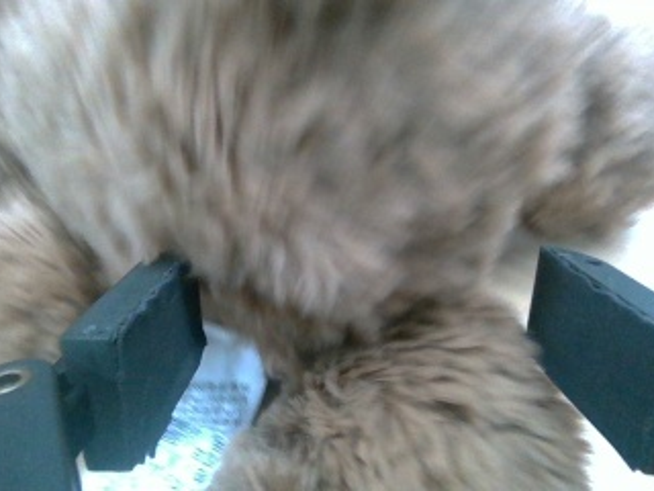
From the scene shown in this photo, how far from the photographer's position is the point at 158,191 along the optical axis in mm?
86

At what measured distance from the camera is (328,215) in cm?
8.4

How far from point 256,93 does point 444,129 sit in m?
0.034

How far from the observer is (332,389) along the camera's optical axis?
0.084 metres

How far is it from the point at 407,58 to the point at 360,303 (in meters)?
0.046

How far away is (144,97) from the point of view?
3.18 inches

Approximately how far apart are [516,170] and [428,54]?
0.093 ft

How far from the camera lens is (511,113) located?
83 millimetres

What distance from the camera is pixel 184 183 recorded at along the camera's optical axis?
0.275 feet

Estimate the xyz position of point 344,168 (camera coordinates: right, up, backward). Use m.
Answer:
(0.003, 0.014, -0.081)

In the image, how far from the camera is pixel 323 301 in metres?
0.087

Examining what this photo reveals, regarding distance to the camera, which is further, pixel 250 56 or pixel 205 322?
pixel 205 322

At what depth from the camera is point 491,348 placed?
86 mm

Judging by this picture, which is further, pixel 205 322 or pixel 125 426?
pixel 205 322

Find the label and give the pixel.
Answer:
(201, 420)

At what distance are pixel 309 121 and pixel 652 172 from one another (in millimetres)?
89

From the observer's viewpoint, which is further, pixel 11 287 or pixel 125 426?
pixel 11 287

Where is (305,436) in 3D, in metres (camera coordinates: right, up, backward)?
(-0.004, -0.033, -0.076)
